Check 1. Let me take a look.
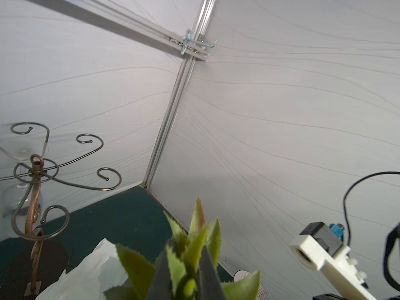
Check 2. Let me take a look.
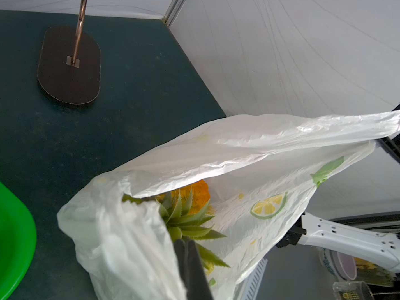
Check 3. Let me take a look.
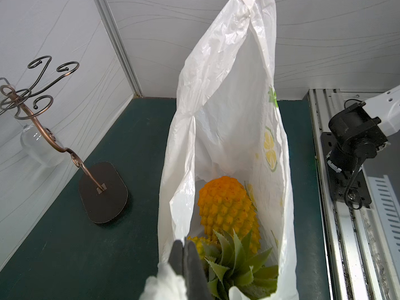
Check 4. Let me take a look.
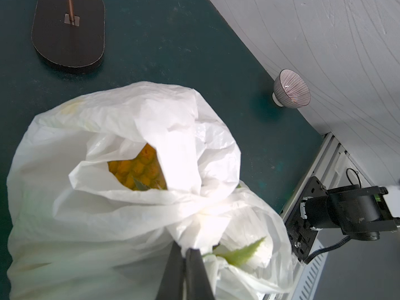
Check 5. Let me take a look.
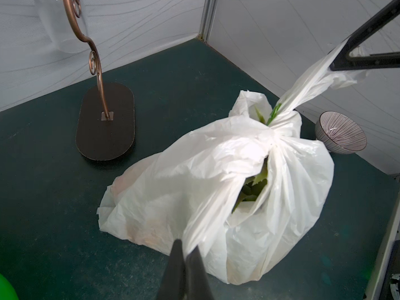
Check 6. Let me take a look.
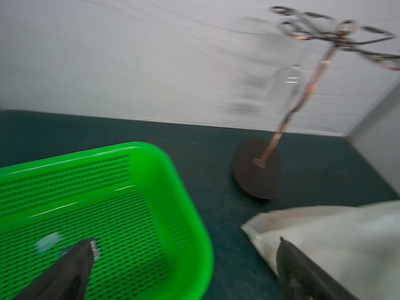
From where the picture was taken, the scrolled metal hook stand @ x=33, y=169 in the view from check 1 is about 10.3 in away.
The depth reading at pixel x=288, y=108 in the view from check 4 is 23.2 in.
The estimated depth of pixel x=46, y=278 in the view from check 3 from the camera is 16.4 in.
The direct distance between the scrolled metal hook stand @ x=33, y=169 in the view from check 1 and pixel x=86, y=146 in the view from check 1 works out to 10.3 in.
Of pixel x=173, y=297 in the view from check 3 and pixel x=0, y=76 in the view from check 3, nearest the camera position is pixel x=173, y=297 in the view from check 3.
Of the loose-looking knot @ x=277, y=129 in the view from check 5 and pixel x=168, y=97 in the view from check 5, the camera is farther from pixel x=168, y=97 in the view from check 5.
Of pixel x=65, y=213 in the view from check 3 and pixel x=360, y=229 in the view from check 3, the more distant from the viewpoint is pixel x=65, y=213 in the view from check 3.
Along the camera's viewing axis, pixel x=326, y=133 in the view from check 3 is 22.0 in out.
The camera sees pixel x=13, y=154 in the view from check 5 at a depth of 13.3 in.
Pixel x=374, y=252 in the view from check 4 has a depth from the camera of 20.8 in.
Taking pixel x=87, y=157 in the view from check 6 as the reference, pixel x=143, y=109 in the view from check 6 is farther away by 8.9 in.
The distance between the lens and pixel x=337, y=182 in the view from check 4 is 22.4 in.
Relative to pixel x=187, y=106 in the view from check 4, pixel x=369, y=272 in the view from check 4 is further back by 15.4 in.
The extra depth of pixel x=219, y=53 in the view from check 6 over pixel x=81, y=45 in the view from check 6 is 3.8 in.
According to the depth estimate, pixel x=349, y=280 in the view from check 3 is 14.4 in from the camera.
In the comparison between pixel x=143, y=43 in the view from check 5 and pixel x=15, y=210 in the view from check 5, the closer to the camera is pixel x=15, y=210 in the view from check 5.
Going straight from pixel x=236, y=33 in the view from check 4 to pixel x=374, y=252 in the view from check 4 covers 27.9 in.
